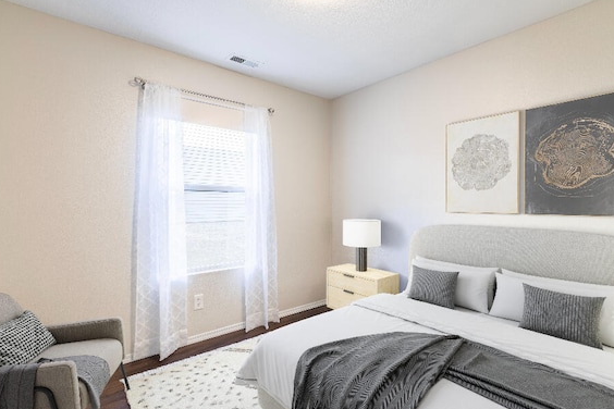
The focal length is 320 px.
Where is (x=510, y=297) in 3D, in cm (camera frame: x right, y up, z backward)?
(143, -66, -224)

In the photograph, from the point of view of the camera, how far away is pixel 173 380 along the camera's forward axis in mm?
2425

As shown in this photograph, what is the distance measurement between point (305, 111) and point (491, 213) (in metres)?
2.40

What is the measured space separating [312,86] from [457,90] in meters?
1.61

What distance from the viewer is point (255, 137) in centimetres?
346

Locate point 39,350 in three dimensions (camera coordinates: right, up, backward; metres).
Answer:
(-1.59, -0.87, -1.88)

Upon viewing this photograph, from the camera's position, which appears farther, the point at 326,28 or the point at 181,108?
the point at 181,108

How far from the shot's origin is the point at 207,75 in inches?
125

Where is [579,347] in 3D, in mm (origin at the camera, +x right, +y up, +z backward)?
(1490, -782, -1737)

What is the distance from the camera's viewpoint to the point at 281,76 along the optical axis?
3.49 metres

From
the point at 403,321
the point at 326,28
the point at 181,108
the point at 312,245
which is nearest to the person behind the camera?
the point at 403,321

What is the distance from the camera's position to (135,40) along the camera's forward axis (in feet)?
9.03

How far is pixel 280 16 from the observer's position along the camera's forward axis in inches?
92.9

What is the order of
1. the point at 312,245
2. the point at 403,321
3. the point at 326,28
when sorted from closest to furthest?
the point at 403,321 < the point at 326,28 < the point at 312,245

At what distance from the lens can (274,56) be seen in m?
3.00

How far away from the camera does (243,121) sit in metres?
3.42

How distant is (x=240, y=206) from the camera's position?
11.3 feet

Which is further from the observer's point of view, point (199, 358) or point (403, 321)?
point (199, 358)

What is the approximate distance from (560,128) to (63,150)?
3.74 metres

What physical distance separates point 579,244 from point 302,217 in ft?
8.63

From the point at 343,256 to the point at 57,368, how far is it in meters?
3.11

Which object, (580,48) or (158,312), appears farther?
(158,312)

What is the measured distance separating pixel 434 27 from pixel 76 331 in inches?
135
